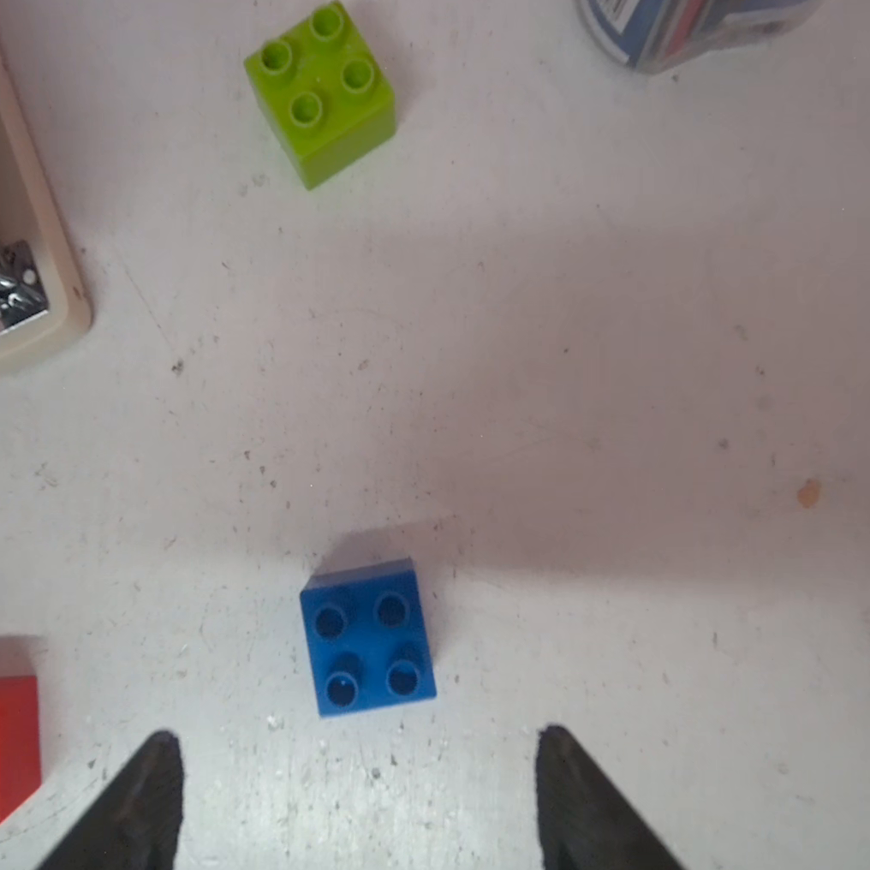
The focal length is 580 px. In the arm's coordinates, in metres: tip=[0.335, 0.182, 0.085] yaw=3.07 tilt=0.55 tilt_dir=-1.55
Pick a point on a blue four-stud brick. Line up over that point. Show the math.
Blue four-stud brick: at (368, 637)
Going straight down, the gripper lands at: (381, 657)
Error right in the image ≈ -0.003 m
Error up in the image ≈ 0.005 m
Image right, in the arm's axes = (cos(yaw), sin(yaw)) = (cos(3.07), sin(3.07)) = (-0.997, 0.072)
Image up, in the arm's axes = (-sin(yaw), cos(yaw)) = (-0.072, -0.997)
Move = error right × image right + error up × image up = -0.003 × (-0.997, 0.072) + 0.005 × (-0.072, -0.997) = (0.003, -0.005) m
Goal = tip + move = (0.335, 0.182) + (0.003, -0.005) = (0.338, 0.177) m
Distance to move = √(0.003² + (-0.005)²) = 0.006 m
Lined up before the move (within 0.02 m)? 0.006 < 0.02, so yes
